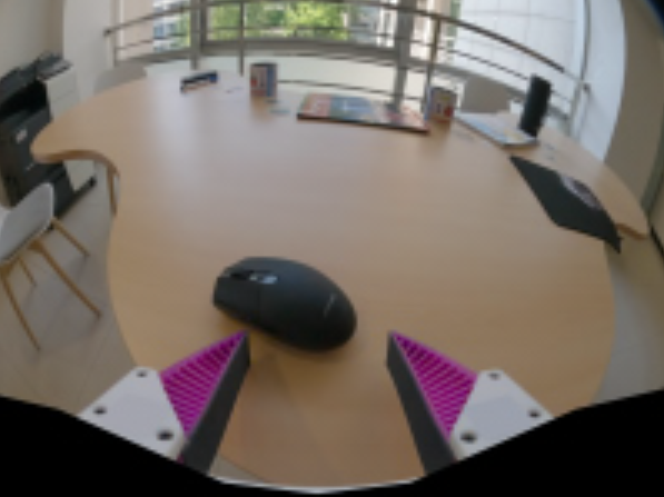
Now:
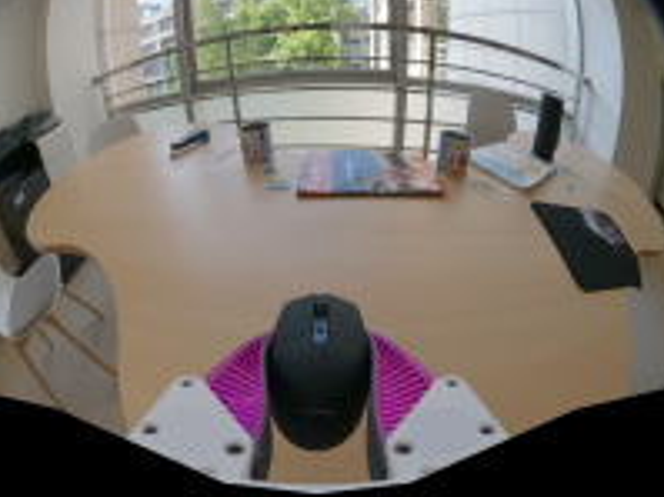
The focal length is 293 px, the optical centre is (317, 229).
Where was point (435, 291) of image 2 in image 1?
[414, 190]
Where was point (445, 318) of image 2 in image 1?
[422, 208]
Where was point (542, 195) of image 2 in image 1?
[522, 154]
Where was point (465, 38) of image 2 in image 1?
[472, 28]
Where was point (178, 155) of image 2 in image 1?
[188, 88]
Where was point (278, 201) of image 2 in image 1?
[279, 124]
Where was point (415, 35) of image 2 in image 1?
[422, 18]
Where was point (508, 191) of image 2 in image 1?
[489, 144]
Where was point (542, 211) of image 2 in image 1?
[520, 164]
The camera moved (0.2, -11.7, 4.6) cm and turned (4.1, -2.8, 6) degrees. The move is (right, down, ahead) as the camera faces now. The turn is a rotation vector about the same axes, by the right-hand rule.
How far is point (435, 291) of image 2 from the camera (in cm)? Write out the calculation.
Same point in image 1: (414, 190)
Lens distortion: too large to triangulate
Depth by eye ≈ 33.2 cm
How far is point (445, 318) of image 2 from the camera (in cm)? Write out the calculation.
Same point in image 1: (422, 208)
Lens distortion: too large to triangulate
Depth by eye ≈ 30.0 cm
